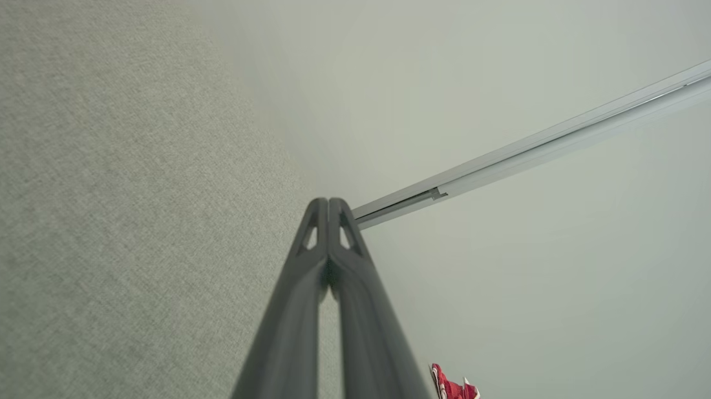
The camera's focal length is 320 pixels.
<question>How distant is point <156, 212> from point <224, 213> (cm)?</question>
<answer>5.6 cm</answer>
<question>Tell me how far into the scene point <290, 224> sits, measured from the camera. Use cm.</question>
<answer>31.4 cm</answer>
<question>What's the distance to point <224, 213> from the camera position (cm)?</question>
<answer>23.7 cm</answer>
